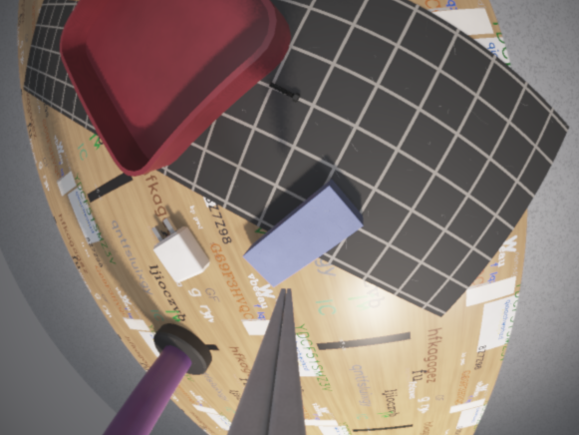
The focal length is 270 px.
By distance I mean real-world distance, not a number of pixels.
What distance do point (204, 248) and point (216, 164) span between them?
89 mm

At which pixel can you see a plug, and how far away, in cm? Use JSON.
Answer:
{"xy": [179, 251], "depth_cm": 24.2}

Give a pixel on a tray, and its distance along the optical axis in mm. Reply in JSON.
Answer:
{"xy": [166, 59], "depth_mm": 190}

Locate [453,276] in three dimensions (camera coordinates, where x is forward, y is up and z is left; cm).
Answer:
(20.5, -5.4, -14.7)

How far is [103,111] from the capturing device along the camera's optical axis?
0.665 feet

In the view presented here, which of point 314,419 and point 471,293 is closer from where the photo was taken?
point 471,293

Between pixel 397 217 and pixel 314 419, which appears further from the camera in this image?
pixel 314 419

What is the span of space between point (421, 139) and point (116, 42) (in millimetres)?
301

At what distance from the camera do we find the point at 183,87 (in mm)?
196

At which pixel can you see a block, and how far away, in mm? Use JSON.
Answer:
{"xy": [305, 234], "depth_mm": 201}

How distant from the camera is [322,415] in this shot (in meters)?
0.337

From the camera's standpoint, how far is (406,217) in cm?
19.7

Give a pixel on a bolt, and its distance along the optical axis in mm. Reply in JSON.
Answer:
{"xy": [286, 92], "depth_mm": 179}

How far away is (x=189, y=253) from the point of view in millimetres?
241

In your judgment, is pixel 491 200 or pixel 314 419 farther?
pixel 314 419

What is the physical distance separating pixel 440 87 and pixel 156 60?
0.236 metres

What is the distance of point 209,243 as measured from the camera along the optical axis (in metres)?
0.254

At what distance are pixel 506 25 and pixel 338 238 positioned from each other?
963 mm

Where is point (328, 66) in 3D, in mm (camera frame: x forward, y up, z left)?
(170, 109, -27)

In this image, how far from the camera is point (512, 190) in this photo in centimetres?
16.5

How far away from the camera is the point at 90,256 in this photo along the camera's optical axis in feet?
1.071
